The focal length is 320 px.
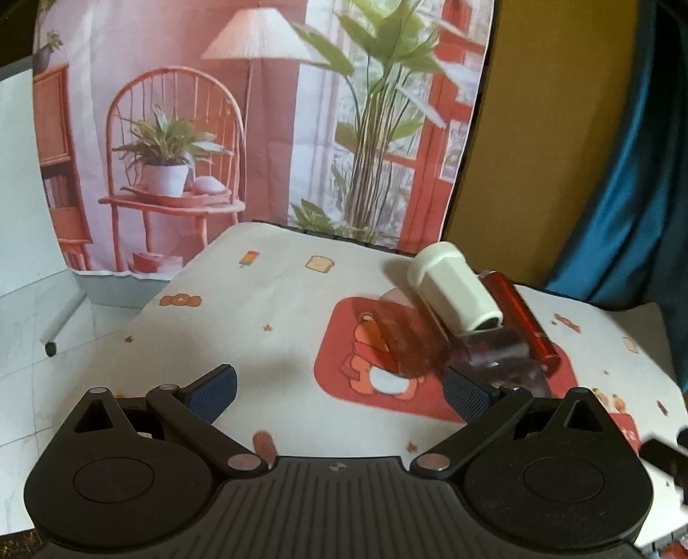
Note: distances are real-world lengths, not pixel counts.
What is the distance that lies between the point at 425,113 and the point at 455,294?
443 mm

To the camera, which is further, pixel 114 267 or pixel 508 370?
pixel 114 267

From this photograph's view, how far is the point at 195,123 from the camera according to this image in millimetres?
611

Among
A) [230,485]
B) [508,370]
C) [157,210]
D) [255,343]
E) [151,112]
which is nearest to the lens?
[230,485]

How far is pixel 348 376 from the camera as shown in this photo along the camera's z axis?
35.1 cm

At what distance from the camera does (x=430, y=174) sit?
68.7 cm

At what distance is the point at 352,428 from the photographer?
299 mm

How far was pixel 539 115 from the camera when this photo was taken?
472 millimetres

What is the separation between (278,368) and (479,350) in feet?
0.733

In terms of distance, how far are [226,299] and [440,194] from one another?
55.1cm

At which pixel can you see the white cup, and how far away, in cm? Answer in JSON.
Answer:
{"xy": [456, 288], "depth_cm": 39.9}

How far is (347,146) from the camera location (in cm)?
65.9

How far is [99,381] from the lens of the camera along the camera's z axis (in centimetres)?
27.6

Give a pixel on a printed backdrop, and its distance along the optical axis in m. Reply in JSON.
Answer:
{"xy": [258, 129], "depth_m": 0.634}

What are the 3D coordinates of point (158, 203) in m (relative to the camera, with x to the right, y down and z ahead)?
(-0.481, -0.234, 0.733)

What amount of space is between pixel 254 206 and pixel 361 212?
10.38 inches

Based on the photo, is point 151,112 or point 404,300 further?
point 151,112

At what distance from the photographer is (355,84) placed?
0.568 m

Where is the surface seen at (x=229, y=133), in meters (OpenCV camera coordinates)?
(-0.248, -0.359, 0.635)
